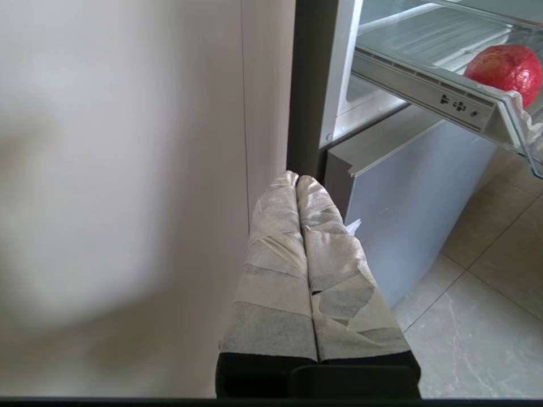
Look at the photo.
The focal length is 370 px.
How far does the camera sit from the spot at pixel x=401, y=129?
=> 502 mm
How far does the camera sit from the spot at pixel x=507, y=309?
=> 1227 mm
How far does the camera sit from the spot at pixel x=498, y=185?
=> 1642 mm
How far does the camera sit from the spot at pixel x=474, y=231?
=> 1453 mm
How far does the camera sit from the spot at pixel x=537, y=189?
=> 1638 mm
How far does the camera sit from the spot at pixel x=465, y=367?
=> 1087 mm
